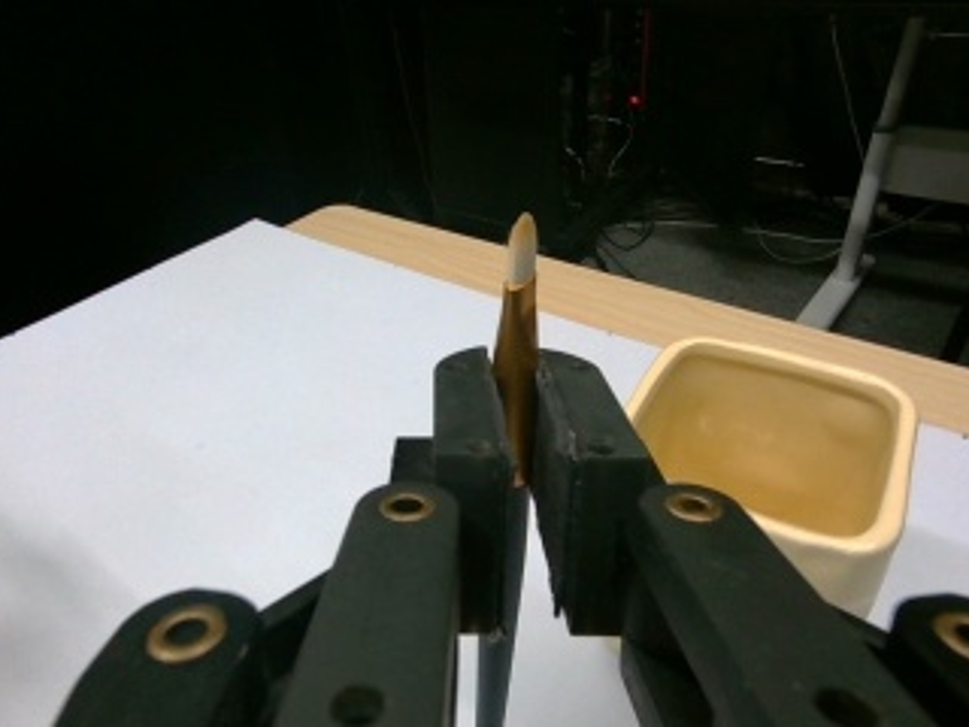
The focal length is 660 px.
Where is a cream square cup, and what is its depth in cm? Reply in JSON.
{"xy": [785, 440], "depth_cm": 24.6}
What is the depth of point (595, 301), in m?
0.518
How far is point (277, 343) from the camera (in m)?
0.481
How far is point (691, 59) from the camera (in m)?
1.793
